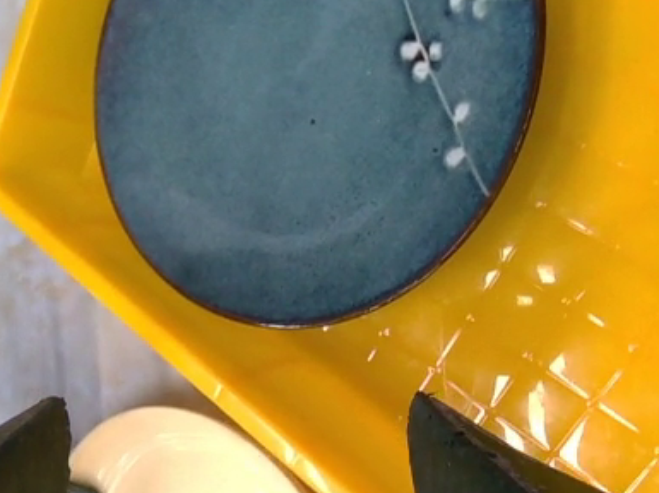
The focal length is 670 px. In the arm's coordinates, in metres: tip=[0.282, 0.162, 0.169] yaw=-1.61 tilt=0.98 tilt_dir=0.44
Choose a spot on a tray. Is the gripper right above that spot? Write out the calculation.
Tray: pixel (613, 322)
Where the gripper would land: (452, 355)
Error right in the image ≈ 0.059 m
Error up in the image ≈ 0.015 m
Image right, in the arm's axes = (cos(yaw), sin(yaw)) = (cos(-1.61), sin(-1.61)) = (-0.039, -0.999)
Image up, in the arm's axes = (-sin(yaw), cos(yaw)) = (0.999, -0.039)
Move = error right × image right + error up × image up = 0.059 × (-0.039, -0.999) + 0.015 × (0.999, -0.039) = (0.013, -0.060) m
New position = tip + move = (0.282, 0.162) + (0.013, -0.060) = (0.295, 0.102) m
Length of the move = √(0.013² + (-0.060)²) = 0.061 m
Lined up (within 0.02 m)? 0.061 ≥ 0.02, so no
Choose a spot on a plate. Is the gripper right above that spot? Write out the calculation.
Plate: pixel (317, 83)
Where the gripper would land: (452, 355)
Error right in the image ≈ -0.057 m
Error up in the image ≈ 0.116 m
Image right, in the arm's axes = (cos(yaw), sin(yaw)) = (cos(-1.61), sin(-1.61)) = (-0.039, -0.999)
Image up, in the arm's axes = (-sin(yaw), cos(yaw)) = (0.999, -0.039)
Move = error right × image right + error up × image up = -0.057 × (-0.039, -0.999) + 0.116 × (0.999, -0.039) = (0.118, 0.052) m
New position = tip + move = (0.282, 0.162) + (0.118, 0.052) = (0.400, 0.214) m
Length of the move = √(0.118² + 0.052²) = 0.129 m
Lined up (within 0.02 m)? 0.129 ≥ 0.02, so no
